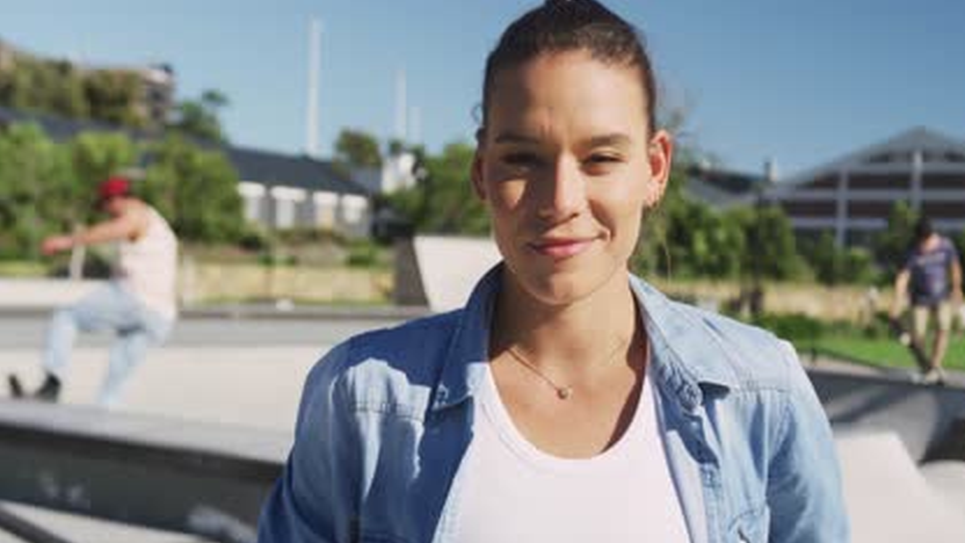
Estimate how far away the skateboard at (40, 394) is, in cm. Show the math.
Edges: (8, 387), (59, 389)
Physical size: about 37.1 cm
Size in pixels = sqrt((59 - 8)^2 + (389 - 387)^2) = 51 px
Focal length: about 1200 px
Distance = focal length * physical size / size in pixels = 1200 * 37.1 / 51 = 872.9 cm
